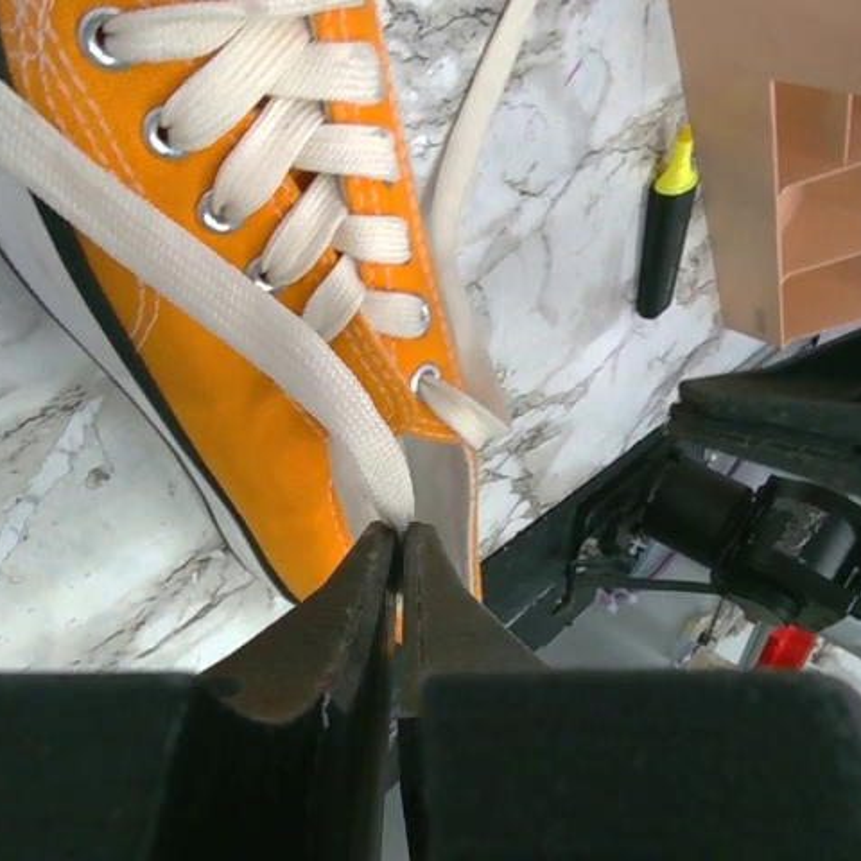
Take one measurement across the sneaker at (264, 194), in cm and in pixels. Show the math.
Real size ≈ 8.1 cm
Edges: (79, 342), (392, 92)
Size in pixels = √((392 − 79)² + (342 − 92)²) = 401 px
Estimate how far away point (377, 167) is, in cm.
15.3
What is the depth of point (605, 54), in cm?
29.5
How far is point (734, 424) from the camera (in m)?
0.19
